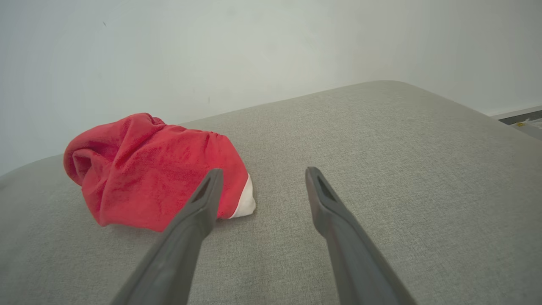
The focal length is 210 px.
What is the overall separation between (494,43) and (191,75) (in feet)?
3.055

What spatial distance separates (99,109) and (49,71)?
161mm

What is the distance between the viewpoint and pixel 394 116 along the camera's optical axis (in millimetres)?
315

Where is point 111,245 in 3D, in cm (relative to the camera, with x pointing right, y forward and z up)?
(-17.1, 21.3, -8.2)

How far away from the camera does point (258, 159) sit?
27.9cm

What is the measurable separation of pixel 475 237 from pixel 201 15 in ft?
2.218

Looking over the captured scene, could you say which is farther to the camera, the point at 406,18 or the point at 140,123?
the point at 406,18

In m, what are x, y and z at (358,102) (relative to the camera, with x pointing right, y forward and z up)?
(0.157, 0.376, 0.121)

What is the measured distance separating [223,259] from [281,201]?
3.10 inches

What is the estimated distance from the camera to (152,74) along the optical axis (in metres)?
0.587

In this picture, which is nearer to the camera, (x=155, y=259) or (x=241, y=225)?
(x=155, y=259)

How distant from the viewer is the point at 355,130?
11.63 inches

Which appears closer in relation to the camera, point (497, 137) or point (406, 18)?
point (497, 137)

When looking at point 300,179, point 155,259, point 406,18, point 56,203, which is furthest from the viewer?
point 406,18

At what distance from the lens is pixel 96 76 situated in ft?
1.891

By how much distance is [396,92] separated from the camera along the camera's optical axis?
39.7 cm

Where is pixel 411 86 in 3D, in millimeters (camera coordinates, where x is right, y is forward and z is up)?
(303, 441, 180)

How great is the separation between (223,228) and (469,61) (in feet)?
2.890

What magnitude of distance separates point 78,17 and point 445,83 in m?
1.091

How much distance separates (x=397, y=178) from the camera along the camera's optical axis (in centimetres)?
21.7

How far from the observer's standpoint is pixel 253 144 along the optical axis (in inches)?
12.25

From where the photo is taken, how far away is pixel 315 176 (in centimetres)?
10.2

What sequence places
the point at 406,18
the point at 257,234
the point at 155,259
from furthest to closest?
1. the point at 406,18
2. the point at 257,234
3. the point at 155,259
